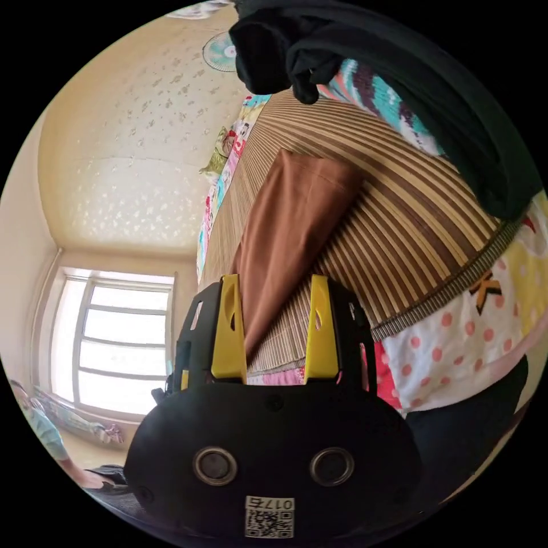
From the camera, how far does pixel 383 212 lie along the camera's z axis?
12.2 cm

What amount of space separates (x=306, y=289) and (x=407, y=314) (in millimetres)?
130

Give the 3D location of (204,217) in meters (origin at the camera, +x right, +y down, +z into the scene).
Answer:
(-0.831, -0.733, 1.694)

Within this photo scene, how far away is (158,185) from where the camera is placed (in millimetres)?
1271

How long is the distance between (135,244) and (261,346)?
2518 mm

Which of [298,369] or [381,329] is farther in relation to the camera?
[298,369]

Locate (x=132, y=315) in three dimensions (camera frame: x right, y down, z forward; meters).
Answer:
(-1.991, 0.507, 1.687)

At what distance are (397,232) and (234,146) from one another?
4.259 feet

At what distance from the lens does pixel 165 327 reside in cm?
183.4

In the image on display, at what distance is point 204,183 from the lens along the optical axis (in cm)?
143.0

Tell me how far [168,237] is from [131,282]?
0.952 m

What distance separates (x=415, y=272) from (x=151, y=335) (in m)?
2.501

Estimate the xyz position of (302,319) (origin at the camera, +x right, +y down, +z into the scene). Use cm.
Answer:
(3.8, 5.4, 21.2)

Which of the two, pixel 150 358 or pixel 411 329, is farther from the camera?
pixel 150 358

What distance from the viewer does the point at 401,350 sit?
0.330 feet

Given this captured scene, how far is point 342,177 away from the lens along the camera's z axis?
13.8 cm

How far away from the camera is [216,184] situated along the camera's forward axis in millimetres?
1230

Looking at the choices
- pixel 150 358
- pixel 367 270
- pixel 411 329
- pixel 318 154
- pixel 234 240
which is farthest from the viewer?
pixel 150 358

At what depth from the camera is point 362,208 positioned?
143 millimetres

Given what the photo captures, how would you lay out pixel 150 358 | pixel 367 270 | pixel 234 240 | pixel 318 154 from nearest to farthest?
1. pixel 367 270
2. pixel 318 154
3. pixel 234 240
4. pixel 150 358

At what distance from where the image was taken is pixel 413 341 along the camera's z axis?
0.093m

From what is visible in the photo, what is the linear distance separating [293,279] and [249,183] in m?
0.447

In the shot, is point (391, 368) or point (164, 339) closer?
point (391, 368)
